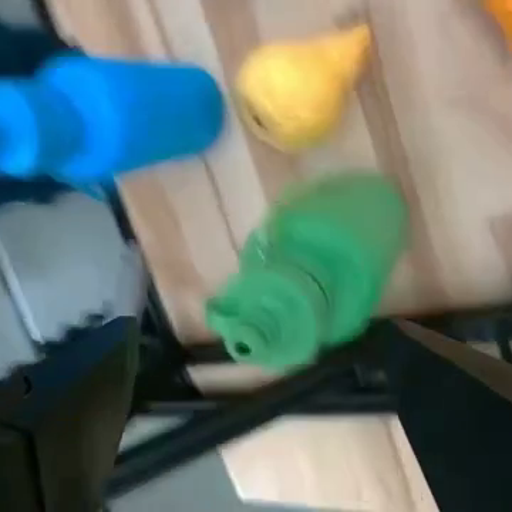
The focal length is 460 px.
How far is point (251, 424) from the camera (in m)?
0.292
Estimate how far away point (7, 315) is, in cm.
188.2
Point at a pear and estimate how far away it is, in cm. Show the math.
Pixel: (302, 88)
Edges: (238, 106), (357, 81)
Size in pixels = √((357 − 238)² + (106 − 81)²) = 122 px
Actual size ≈ 7.6 cm
Depth = focal length × actual size / size in pixels = 460 × 7.6 / 122 = 28.7 cm
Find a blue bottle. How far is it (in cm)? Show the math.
Pixel: (96, 114)
Edges: (82, 186), (92, 57)
Size in pixels = √((92 − 82)² + (186 − 57)²) = 129 px
Actual size ≈ 7.3 cm
Depth = focal length × actual size / size in pixels = 460 × 7.3 / 129 = 26.0 cm
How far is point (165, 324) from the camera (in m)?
0.473
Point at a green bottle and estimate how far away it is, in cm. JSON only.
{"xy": [316, 278], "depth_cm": 19.1}
